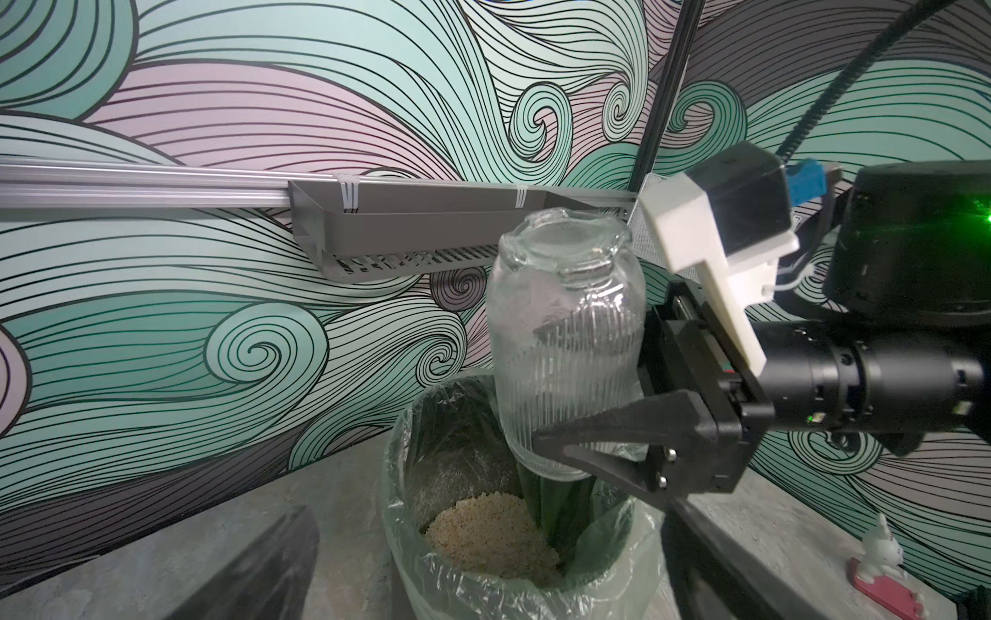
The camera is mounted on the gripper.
In the pointing direction, the distance still to close between the jaws and the black plastic-lined bin at x=408, y=536 is 7.8 cm.
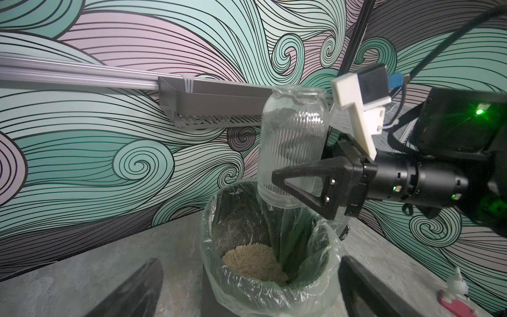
In the pointing direction, the distance still to close between the jaws and the black bin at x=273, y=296 is 4.9 cm.
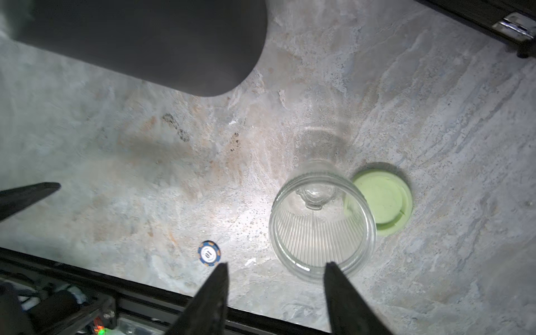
In the pointing direction, the distance still to close between the jaws and the blue poker chip is 15.2 cm.
